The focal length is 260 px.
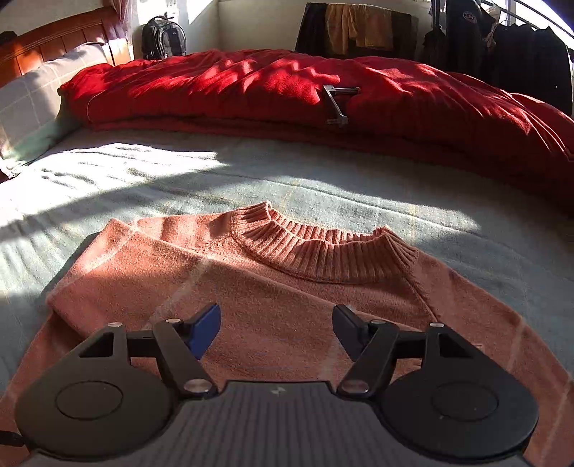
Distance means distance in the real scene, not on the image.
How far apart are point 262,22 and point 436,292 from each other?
2.325 meters

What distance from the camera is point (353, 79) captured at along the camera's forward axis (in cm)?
50.1

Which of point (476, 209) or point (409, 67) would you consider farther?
point (409, 67)

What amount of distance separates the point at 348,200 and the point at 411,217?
8.3cm

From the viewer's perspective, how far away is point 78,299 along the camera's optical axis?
0.677 feet

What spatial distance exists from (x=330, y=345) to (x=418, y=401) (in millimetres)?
138

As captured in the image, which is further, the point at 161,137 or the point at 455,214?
the point at 161,137

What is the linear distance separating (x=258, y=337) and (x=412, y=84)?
51.0 cm

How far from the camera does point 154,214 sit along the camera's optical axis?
335 millimetres

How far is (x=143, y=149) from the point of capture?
1.617ft

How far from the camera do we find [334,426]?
0.045m

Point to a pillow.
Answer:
[25, 108]

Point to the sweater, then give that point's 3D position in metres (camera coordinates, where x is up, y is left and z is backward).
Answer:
[287, 287], at (-0.034, -0.009, -0.221)

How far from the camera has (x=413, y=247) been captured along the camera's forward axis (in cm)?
24.5

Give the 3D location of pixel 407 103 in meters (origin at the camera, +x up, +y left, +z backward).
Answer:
(0.244, -0.222, -0.370)

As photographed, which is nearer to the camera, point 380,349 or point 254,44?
point 380,349

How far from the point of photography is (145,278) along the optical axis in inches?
9.25

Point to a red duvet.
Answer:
[287,86]

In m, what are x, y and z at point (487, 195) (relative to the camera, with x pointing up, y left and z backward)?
(0.082, -0.336, -0.326)

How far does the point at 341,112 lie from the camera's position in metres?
0.430
